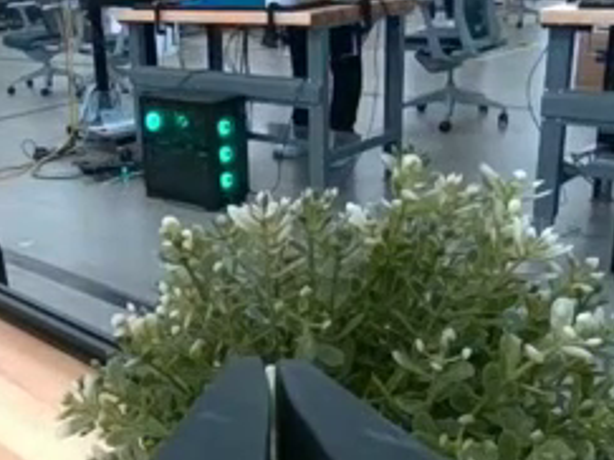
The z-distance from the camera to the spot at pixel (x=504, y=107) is 5.1 m.
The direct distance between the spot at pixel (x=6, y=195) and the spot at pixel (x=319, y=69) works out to 1.7 m.
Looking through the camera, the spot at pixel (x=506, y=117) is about 5.0 m away.
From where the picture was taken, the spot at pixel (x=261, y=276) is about 0.2 m away.
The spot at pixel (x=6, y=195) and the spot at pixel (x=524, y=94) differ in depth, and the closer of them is the spot at pixel (x=6, y=195).
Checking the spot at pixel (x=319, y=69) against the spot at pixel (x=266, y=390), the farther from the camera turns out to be the spot at pixel (x=319, y=69).
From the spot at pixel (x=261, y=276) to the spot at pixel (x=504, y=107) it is 5.1 m.
